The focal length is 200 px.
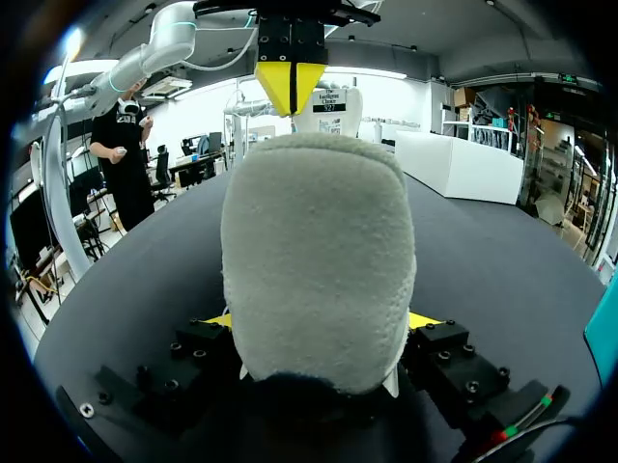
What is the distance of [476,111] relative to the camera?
91.64 inches

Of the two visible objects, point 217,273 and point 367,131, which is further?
point 367,131

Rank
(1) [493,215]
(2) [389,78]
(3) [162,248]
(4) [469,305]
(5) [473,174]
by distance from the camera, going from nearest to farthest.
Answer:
(4) [469,305] < (3) [162,248] < (1) [493,215] < (5) [473,174] < (2) [389,78]

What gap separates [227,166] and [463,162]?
85.23 inches

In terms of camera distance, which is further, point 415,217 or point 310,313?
point 415,217

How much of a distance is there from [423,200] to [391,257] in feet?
1.253

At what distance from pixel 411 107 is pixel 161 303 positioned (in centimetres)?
525.0

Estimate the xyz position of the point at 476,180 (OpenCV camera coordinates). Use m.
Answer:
(0.367, -0.136, 0.371)

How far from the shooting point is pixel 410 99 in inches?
143.68

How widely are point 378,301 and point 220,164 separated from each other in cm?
251.2

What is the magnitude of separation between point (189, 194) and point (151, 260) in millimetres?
330

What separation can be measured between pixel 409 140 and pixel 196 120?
5.449m

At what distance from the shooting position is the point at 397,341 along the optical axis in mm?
61

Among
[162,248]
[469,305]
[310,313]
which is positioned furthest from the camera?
[162,248]

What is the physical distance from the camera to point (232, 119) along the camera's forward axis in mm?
1629

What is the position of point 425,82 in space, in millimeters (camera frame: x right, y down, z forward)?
(2517, -3836, 3431)

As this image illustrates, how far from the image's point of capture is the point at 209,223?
0.289 meters

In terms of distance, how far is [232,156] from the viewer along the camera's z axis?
194.0 centimetres

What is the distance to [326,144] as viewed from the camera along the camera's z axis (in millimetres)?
54

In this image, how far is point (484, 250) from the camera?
21.2cm

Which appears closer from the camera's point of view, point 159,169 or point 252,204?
point 252,204

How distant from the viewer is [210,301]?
0.151 meters

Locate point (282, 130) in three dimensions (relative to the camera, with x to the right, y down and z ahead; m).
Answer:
(-0.900, -2.350, 3.955)
